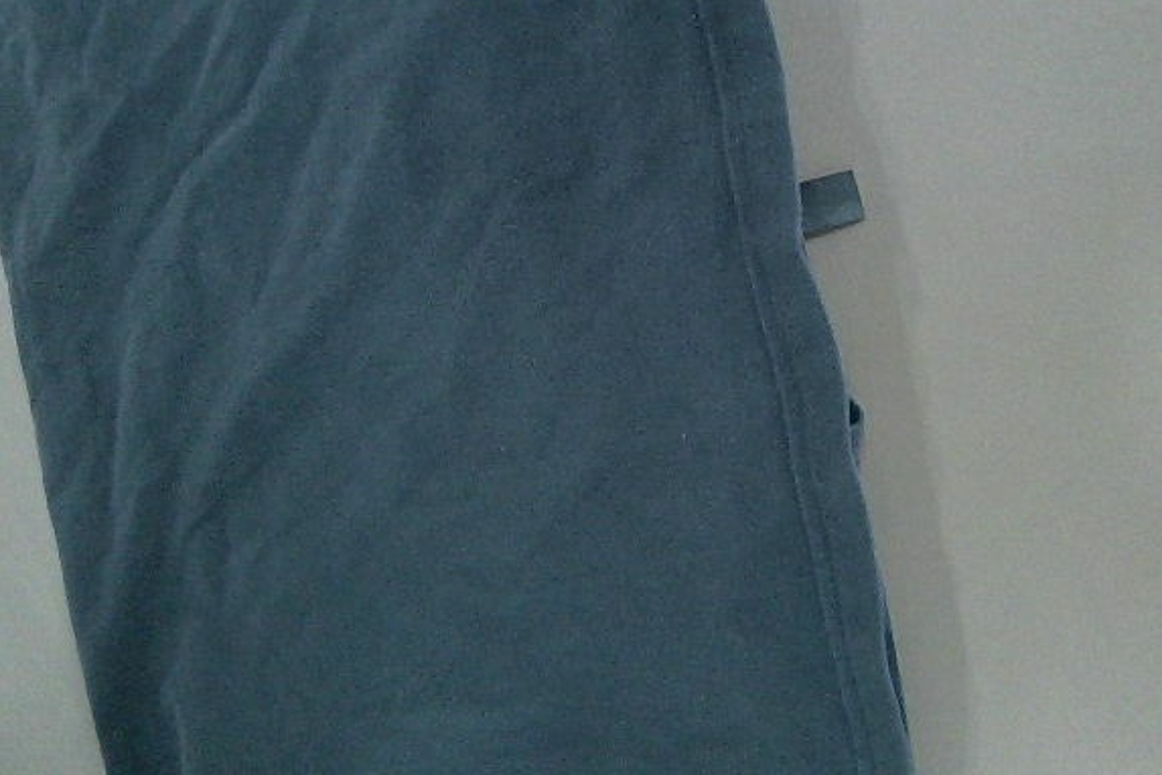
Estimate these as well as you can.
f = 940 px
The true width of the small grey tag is eighteen millimetres.
